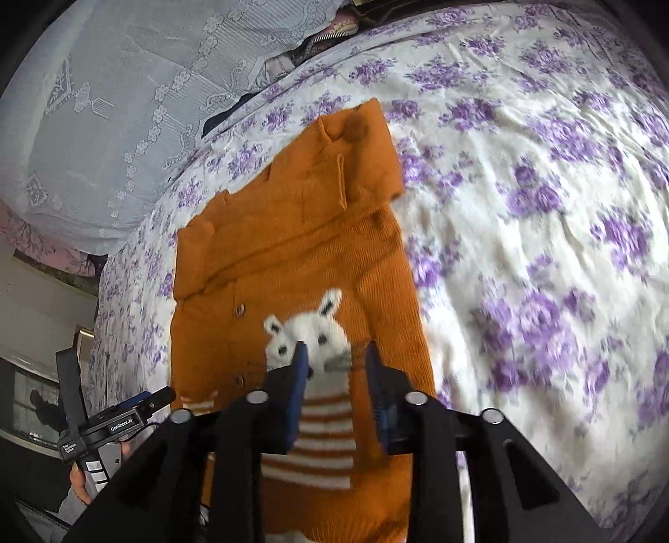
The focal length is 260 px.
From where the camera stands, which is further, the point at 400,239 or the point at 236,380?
the point at 236,380

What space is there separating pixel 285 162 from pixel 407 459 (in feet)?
0.917

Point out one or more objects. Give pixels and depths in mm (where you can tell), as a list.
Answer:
- white lace cover (125, 104)
- floral bedsheet (543, 209): 116 mm
- small orange knit cardigan (292, 250): 213 mm

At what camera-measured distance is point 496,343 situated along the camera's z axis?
0.375 ft

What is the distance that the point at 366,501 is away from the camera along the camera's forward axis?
0.096 metres

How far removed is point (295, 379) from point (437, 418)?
0.052 meters

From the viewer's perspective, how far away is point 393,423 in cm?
7.1

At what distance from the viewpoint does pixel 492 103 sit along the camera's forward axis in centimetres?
15.4

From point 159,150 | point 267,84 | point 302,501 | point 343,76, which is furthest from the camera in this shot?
point 159,150

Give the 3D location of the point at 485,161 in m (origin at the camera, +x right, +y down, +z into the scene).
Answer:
(0.109, -0.091, 0.150)

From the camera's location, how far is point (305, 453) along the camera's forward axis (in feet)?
0.423

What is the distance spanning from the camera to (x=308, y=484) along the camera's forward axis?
4.33 inches

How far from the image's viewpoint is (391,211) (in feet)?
0.579

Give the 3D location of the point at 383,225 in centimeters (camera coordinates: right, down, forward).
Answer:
(3.3, -4.2, 17.5)

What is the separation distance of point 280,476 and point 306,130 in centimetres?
30.3

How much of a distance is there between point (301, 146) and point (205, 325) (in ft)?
0.707

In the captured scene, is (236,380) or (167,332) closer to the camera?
(236,380)

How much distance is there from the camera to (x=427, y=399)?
0.246 ft
